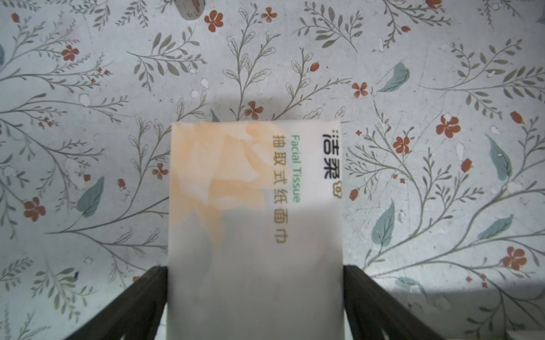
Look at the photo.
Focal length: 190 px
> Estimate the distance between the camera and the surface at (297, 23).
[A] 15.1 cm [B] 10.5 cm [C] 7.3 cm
[A] 15.1 cm
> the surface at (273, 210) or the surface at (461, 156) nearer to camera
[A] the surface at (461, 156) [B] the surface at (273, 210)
[B] the surface at (273, 210)
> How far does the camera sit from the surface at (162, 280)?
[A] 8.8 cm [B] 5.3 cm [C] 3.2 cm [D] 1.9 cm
[A] 8.8 cm
